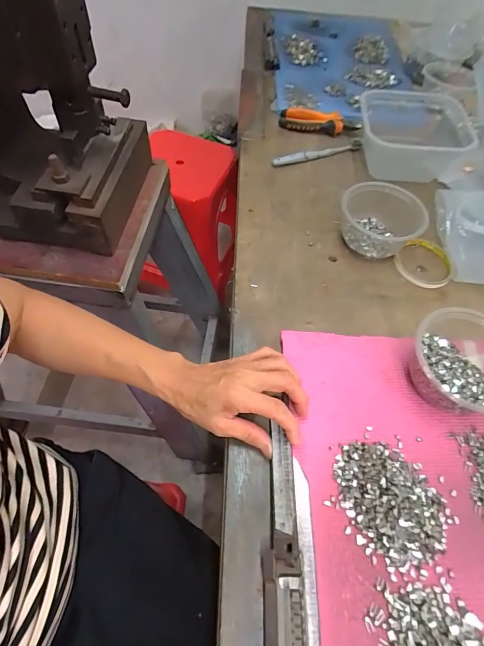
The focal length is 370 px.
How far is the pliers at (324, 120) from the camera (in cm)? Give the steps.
Edges: (279, 116), (361, 128)
Real size parallel to the image plane ≈ 15.7 cm
Apparent size = √((361 − 279)² + (128 − 116)²) = 83 px
Depth = focal length × real size / apparent size = 370 × 15.7 / 83 = 70.0 cm
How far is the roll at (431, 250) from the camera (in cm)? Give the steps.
Edges: (394, 264), (451, 264)
Real size parallel to the image plane ≈ 8.2 cm
Apparent size = 451 − 394 = 57 px
Depth = focal length × real size / apparent size = 370 × 8.2 / 57 = 53.2 cm
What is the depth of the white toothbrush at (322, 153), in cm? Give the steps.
Edges: (271, 164), (361, 143)
Real size parallel to the image plane ≈ 16.5 cm
Apparent size = √((361 − 271)² + (164 − 143)²) = 92 px
Depth = focal length × real size / apparent size = 370 × 16.5 / 92 = 66.4 cm
